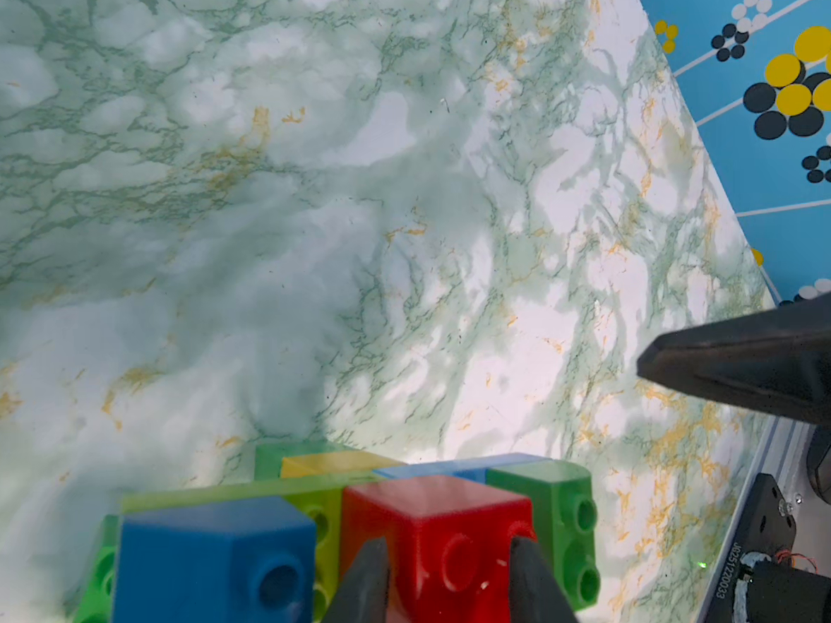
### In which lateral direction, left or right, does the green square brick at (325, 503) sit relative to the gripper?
left

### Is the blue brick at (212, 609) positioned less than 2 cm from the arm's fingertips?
no

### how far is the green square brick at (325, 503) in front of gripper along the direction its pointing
1.7 cm

